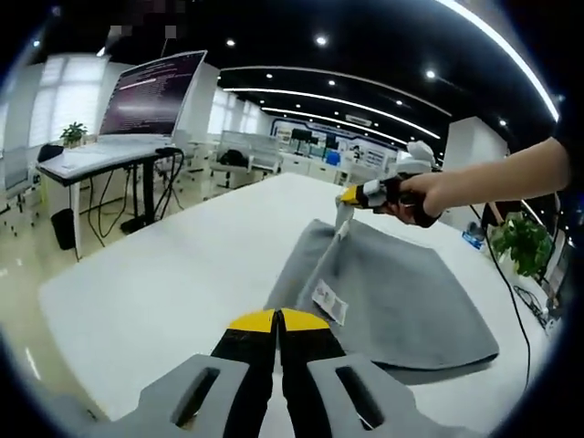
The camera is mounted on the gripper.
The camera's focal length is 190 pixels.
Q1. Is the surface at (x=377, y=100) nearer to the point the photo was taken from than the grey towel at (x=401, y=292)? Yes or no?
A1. No.

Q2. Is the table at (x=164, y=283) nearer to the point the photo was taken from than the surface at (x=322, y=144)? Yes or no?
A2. Yes.

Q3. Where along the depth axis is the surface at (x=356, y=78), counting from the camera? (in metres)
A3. ~2.960 m.

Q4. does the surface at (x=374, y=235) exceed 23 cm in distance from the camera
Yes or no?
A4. Yes.

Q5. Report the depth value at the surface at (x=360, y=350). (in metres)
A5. ~0.150 m.

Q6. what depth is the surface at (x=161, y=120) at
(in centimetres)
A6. ~31.9 cm.

